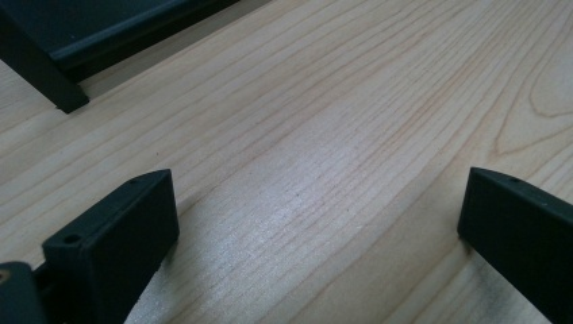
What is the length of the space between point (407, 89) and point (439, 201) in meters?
0.049

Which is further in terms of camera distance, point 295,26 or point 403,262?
point 295,26

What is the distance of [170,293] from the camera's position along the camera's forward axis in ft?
0.272

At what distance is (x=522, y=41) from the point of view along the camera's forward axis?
13.6 centimetres

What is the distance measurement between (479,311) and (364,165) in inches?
2.22

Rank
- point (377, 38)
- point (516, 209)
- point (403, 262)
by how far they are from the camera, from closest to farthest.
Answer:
point (516, 209) → point (403, 262) → point (377, 38)

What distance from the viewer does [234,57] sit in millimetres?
134

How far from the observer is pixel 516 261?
6.6cm

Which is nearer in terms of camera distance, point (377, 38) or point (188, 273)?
point (188, 273)

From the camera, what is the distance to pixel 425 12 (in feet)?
0.483

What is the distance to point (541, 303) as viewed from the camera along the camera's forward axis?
0.204 ft

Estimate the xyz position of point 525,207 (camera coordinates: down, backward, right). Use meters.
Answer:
(0.010, -0.063, 0.052)

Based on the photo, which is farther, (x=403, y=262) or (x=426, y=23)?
(x=426, y=23)

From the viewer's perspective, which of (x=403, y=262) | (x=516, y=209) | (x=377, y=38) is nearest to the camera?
(x=516, y=209)

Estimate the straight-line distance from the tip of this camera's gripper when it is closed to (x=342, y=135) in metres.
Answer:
0.022

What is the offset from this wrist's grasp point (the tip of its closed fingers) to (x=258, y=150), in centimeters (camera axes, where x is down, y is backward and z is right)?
(-1.2, 0.2, -2.0)

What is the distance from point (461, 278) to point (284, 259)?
0.181 ft

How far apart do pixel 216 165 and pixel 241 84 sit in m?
0.039

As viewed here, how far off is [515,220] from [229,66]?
11.6cm

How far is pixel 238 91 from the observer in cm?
12.5

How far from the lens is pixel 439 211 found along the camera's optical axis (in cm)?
10.1

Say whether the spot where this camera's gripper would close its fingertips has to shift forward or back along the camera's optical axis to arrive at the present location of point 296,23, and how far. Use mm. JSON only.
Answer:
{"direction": "forward", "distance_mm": 30}

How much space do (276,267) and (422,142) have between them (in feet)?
0.238

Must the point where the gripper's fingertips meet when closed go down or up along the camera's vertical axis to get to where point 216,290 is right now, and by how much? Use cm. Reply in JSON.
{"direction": "down", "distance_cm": 3.2}

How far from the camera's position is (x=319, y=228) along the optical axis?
3.86 inches

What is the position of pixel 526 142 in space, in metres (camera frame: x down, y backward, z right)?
(-0.008, -0.113, 0.093)

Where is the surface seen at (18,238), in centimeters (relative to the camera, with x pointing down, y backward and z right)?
(2.6, -10.1, -9.3)
